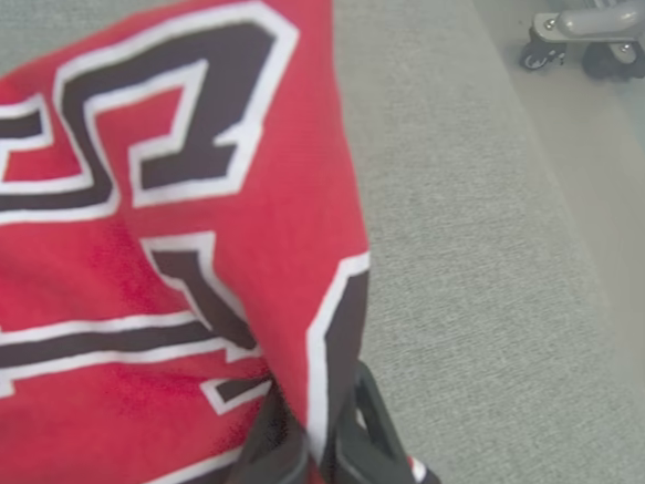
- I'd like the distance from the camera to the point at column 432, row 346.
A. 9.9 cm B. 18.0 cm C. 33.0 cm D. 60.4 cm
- B. 18.0 cm
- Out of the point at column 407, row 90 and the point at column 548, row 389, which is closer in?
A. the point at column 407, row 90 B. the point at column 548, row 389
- B. the point at column 548, row 389
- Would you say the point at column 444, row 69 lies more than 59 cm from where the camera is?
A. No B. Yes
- A. No
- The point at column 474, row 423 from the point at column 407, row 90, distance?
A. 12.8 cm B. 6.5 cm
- A. 12.8 cm
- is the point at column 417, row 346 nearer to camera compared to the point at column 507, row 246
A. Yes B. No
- A. Yes
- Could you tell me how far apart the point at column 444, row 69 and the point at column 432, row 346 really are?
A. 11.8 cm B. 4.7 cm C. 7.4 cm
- A. 11.8 cm
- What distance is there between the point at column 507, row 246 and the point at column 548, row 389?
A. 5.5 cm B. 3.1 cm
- A. 5.5 cm
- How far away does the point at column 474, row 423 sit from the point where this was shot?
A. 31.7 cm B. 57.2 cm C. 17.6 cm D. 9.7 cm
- C. 17.6 cm
